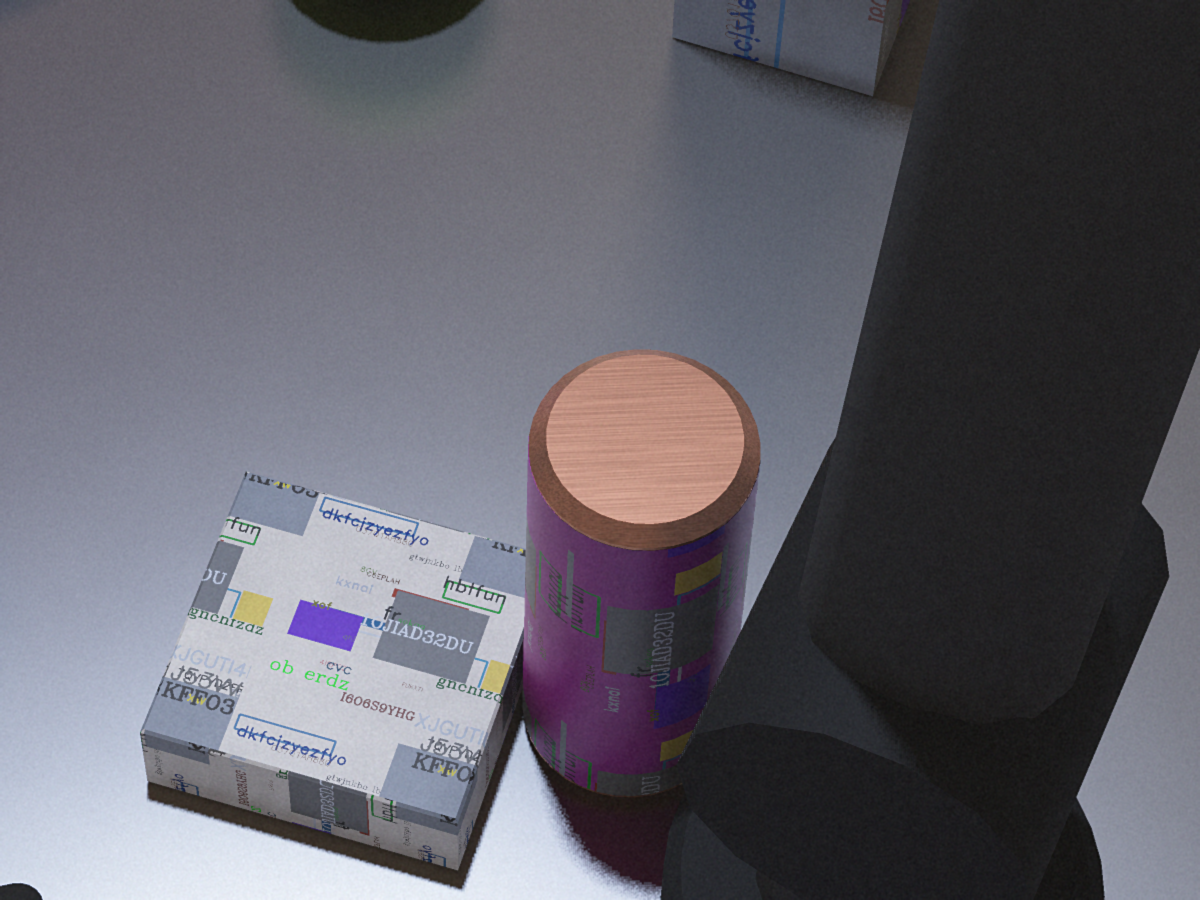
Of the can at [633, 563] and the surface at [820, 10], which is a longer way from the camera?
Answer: surface at [820, 10]
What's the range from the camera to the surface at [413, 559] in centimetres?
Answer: 103.9
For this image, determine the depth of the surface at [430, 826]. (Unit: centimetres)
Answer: 100.8
